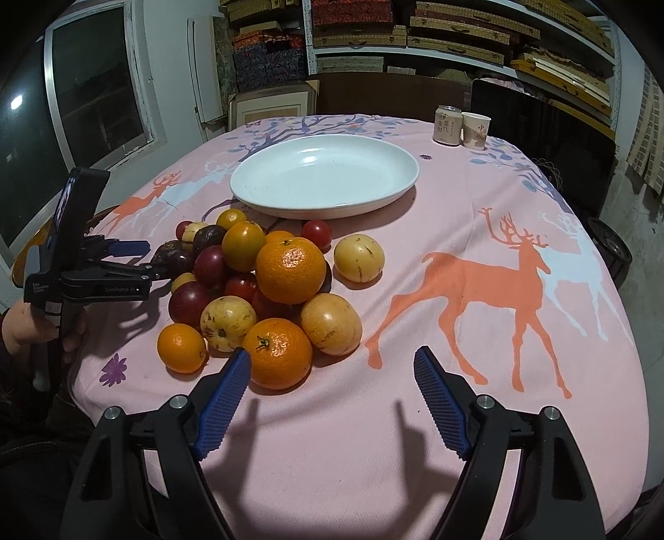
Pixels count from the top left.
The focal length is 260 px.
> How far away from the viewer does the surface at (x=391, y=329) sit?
17.6 centimeters
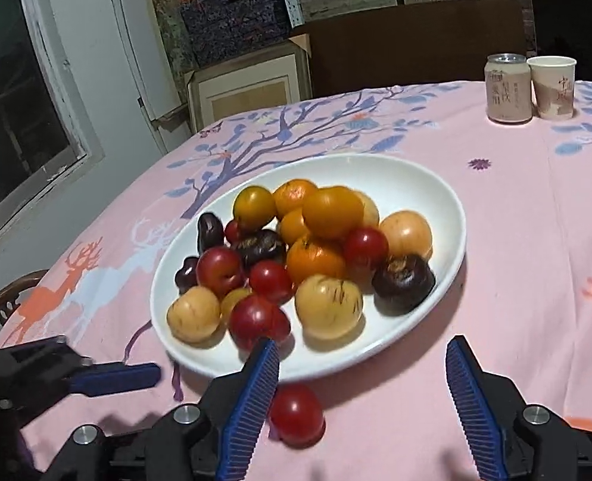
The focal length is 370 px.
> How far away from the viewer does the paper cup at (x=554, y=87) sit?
36.1 centimeters
